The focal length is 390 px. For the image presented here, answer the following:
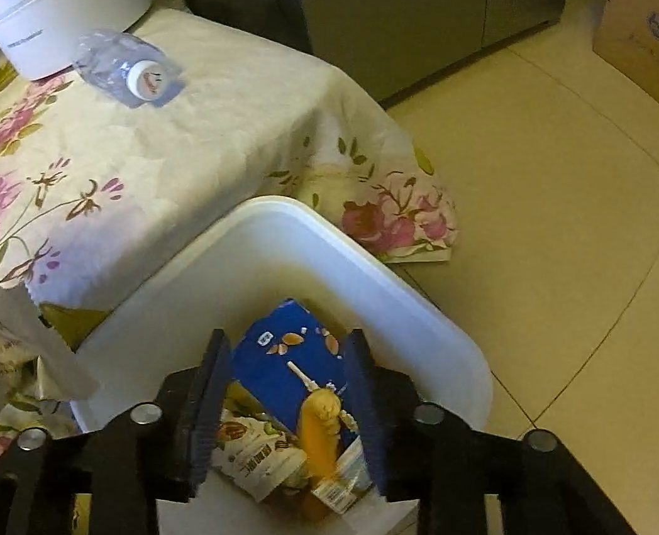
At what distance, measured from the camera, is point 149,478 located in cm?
6.2

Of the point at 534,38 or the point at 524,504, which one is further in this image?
the point at 534,38

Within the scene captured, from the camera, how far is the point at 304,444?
321 mm

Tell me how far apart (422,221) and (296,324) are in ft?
0.59

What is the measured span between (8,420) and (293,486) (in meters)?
0.26

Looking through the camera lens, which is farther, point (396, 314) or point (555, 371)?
point (555, 371)

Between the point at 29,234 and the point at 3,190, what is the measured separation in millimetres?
99

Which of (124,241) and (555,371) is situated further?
(555,371)

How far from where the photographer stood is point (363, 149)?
0.31 meters

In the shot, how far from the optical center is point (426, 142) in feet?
2.07

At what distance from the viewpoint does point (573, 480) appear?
0.192ft

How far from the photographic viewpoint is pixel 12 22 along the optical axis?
257 millimetres

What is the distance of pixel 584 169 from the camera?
22.80 inches

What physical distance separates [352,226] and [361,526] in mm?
264

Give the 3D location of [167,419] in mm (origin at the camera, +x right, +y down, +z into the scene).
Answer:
(-35, 34, 75)

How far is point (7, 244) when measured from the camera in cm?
23.0

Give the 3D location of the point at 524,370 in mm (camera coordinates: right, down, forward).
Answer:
(259, 137, 453)
